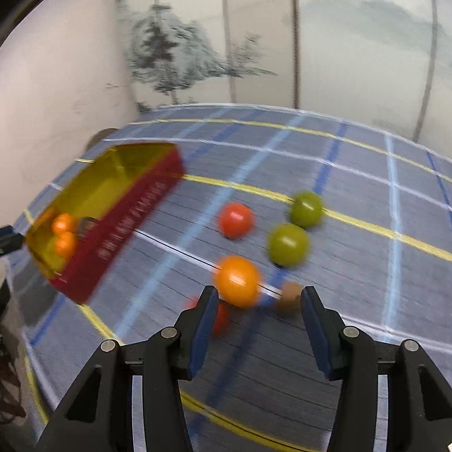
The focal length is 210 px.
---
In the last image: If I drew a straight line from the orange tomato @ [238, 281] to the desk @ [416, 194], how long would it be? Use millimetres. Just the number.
279
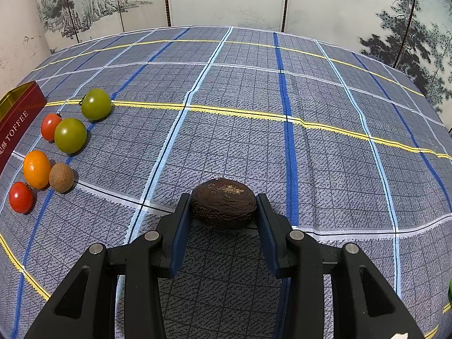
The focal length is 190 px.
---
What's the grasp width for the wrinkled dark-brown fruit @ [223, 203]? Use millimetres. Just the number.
36
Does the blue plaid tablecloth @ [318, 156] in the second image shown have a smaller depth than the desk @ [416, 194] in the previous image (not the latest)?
Yes
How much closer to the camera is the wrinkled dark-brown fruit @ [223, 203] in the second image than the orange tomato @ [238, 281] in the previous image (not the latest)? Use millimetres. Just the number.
45
